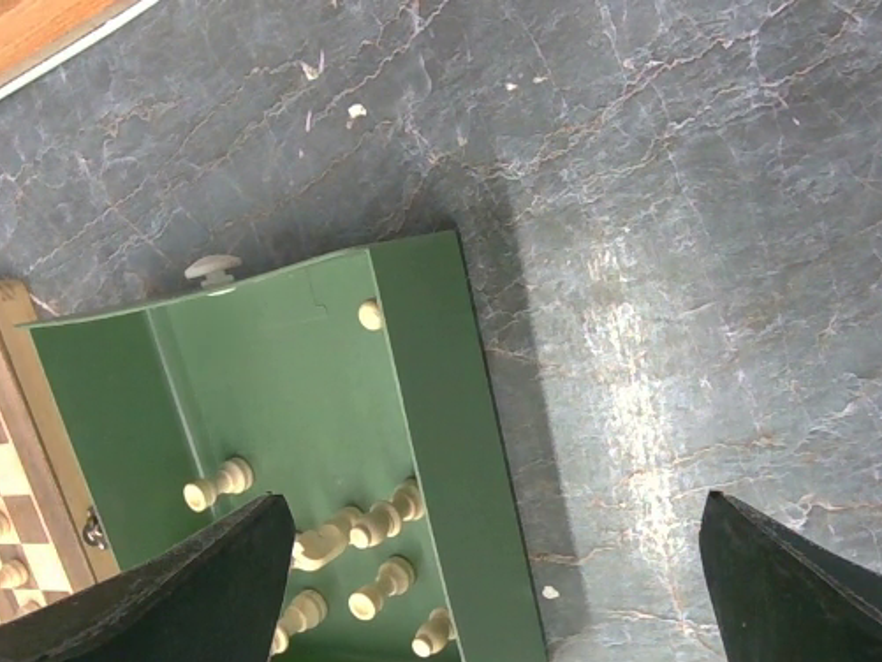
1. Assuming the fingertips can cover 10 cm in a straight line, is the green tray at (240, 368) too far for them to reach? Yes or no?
yes
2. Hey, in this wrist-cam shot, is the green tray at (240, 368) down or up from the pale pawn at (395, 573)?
up
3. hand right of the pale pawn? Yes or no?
yes
